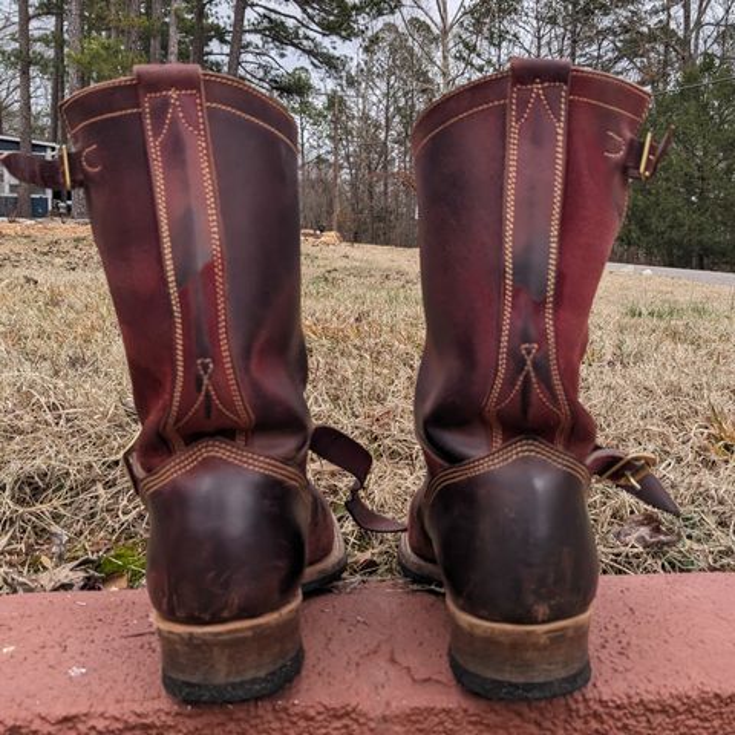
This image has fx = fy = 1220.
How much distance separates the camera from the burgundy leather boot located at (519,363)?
Estimated at 574 millimeters.
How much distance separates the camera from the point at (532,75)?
Estimated at 558 millimeters.
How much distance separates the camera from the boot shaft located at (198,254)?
Estimated at 557 millimeters.
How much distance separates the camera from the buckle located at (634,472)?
Estimated at 634 millimeters.
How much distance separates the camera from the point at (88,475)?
Estimated at 833 millimeters.
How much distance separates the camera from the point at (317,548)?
Estimated at 658 millimeters.
